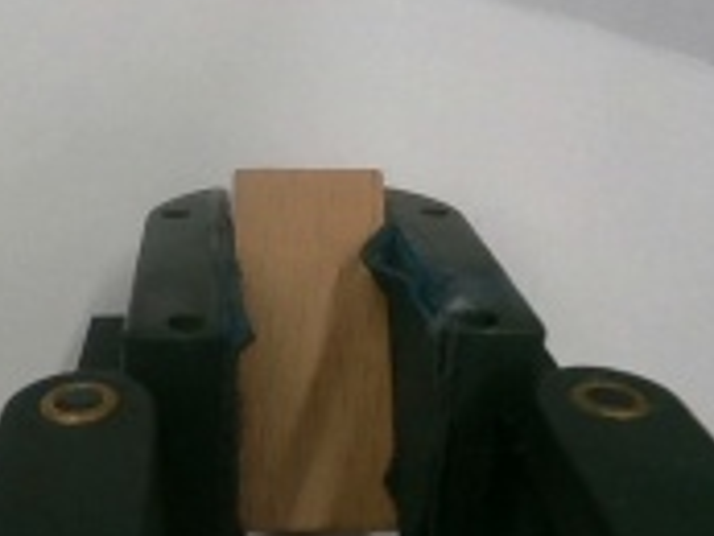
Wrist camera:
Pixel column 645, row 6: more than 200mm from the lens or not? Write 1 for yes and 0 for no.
0
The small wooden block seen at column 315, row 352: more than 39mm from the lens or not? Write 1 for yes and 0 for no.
1
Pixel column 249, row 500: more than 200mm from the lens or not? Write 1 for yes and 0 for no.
0
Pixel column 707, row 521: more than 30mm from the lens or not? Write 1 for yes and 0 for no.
1
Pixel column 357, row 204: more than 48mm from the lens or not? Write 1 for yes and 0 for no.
1
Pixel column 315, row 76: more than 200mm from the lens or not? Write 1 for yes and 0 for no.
0
